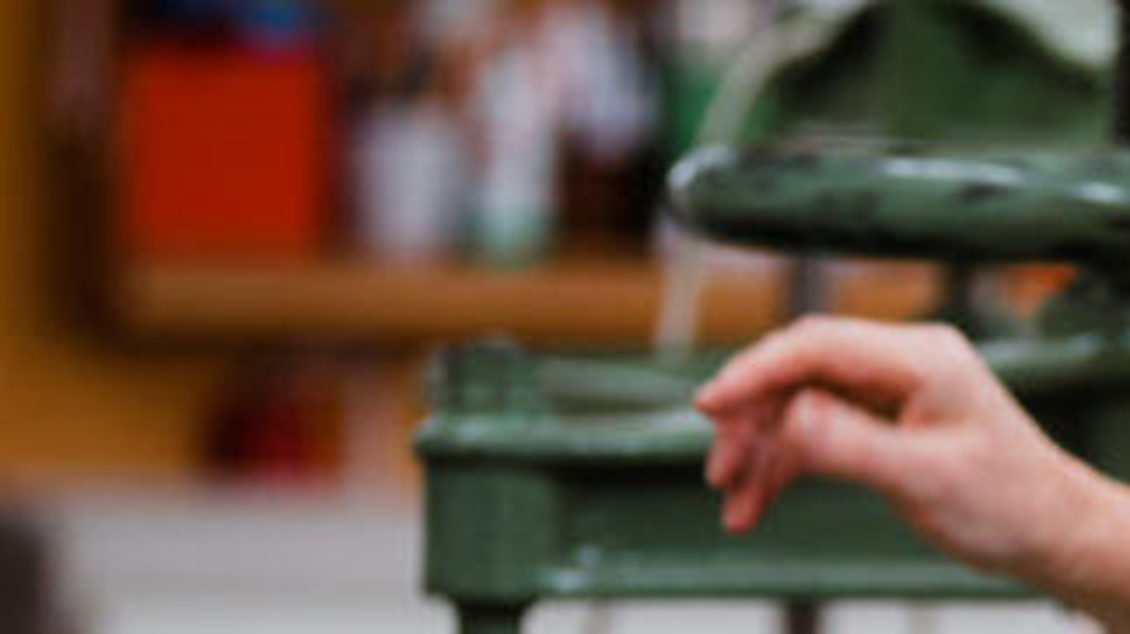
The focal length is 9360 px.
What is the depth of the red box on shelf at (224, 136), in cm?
1005.0
